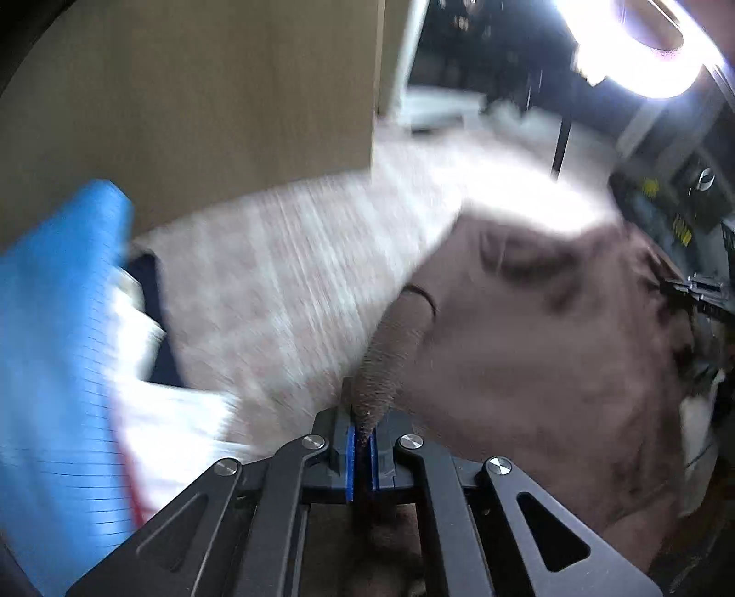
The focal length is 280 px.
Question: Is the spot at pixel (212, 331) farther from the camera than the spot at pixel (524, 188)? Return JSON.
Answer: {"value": false}

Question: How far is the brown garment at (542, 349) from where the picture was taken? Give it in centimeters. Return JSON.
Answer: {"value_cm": 13.5}

